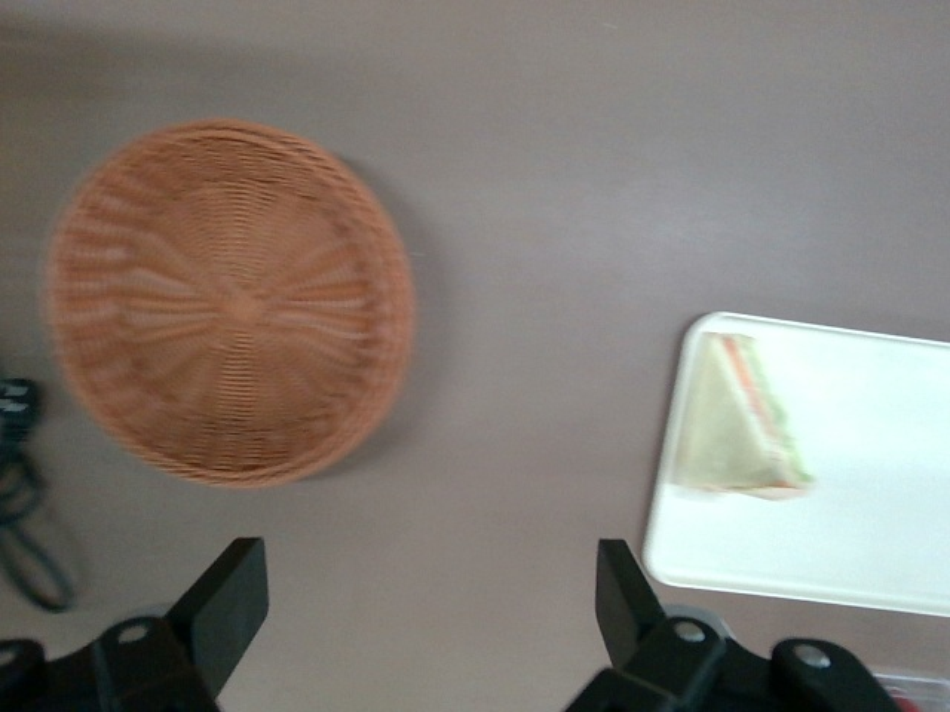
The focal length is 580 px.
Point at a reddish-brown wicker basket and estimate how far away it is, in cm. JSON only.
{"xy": [229, 304], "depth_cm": 50.1}
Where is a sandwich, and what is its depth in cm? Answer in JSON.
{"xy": [748, 420], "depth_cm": 46.7}
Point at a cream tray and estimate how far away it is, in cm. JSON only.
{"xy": [876, 519], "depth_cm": 55.6}
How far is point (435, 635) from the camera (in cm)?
56.7
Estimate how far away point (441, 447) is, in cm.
53.8
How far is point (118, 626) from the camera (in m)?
0.105
